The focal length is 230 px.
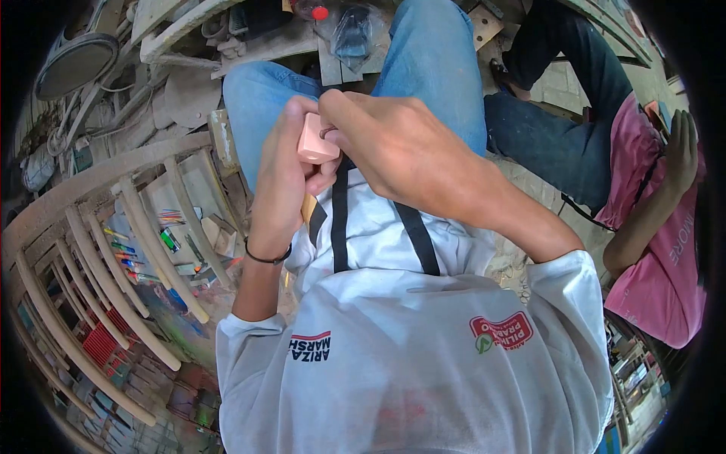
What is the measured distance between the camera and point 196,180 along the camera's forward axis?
0.558 metres

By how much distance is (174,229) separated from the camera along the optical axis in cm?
62.2

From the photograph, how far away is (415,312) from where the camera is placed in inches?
9.27

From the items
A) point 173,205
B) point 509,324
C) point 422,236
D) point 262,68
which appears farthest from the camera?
point 173,205

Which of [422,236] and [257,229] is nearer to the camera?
[257,229]

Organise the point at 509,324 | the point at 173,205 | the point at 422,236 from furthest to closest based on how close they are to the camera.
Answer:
the point at 173,205 → the point at 422,236 → the point at 509,324

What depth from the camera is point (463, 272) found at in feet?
0.977

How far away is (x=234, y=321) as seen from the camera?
270mm

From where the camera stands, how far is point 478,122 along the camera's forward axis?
25.6 centimetres

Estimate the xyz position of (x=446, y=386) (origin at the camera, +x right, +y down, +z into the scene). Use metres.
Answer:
(0.068, 0.116, 0.140)

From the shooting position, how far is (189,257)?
66.5 centimetres

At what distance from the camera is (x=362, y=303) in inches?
10.37

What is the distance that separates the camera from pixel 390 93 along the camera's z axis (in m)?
0.280

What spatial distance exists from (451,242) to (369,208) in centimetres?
11.1

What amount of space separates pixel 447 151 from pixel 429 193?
0.029 meters

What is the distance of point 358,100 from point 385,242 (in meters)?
0.175

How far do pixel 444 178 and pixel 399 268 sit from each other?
17.4 cm

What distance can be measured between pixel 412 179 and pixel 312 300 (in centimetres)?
19.4

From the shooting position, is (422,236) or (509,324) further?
(422,236)

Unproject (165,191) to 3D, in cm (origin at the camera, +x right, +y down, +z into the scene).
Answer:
(-64.6, -14.0, 57.3)

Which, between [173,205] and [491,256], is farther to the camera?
[173,205]

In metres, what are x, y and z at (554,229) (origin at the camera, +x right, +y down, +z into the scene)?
(0.191, -0.003, 0.168)

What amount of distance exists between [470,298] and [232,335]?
1.032 feet
